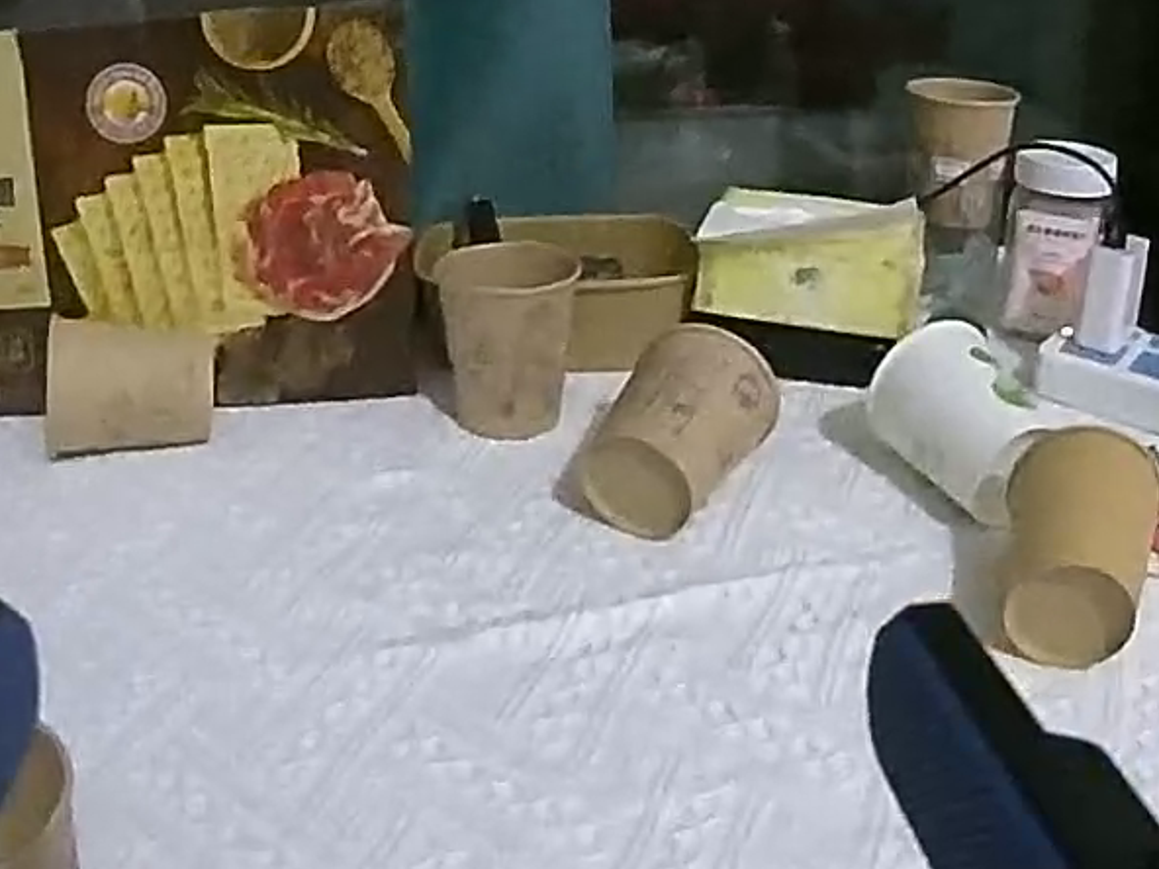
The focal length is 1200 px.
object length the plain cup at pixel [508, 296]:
4 inches
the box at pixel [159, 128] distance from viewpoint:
23 inches
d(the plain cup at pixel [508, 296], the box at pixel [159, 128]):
8 inches
